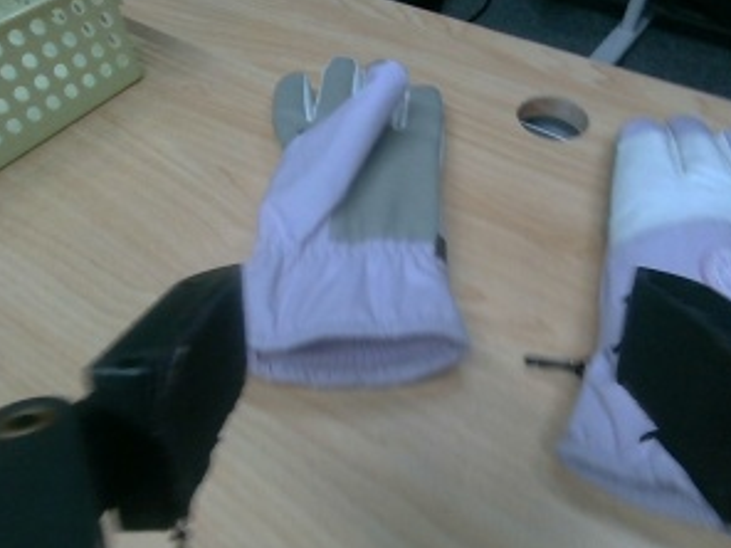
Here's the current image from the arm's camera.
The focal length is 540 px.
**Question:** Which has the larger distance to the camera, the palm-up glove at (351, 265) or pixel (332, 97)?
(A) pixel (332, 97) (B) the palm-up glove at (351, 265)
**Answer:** A

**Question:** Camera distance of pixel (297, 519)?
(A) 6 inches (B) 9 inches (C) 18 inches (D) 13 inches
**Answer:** B

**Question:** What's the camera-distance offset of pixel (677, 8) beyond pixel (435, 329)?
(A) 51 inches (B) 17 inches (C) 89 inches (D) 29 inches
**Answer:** A

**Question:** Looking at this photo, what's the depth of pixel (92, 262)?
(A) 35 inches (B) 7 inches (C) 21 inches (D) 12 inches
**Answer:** D

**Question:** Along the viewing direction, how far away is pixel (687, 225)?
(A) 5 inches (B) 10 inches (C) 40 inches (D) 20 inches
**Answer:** B

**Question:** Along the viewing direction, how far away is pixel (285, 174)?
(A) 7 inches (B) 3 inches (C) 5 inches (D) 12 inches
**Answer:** D

